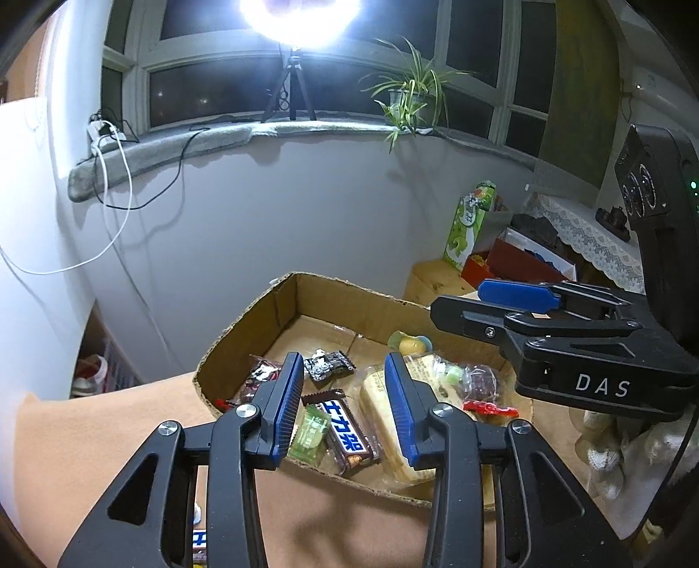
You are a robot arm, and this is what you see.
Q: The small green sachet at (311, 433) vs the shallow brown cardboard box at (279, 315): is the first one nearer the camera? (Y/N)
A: Y
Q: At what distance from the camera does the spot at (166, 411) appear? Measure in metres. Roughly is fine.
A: 0.20 m
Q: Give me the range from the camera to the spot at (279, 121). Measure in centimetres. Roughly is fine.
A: 52 cm
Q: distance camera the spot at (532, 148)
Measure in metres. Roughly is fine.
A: 1.45 m
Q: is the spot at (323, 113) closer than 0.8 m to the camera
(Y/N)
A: N
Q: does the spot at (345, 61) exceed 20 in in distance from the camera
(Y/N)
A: Y
